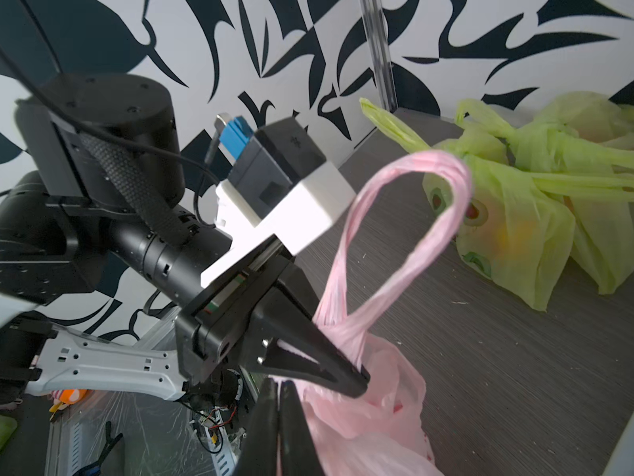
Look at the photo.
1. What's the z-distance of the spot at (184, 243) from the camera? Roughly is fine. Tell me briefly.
0.16m, roughly.
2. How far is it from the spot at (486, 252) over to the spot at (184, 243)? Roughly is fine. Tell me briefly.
approx 0.41m
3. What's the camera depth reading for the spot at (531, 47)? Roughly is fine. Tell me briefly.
Looks like 0.50m.
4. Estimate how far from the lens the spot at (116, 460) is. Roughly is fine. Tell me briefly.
0.51m from the camera.
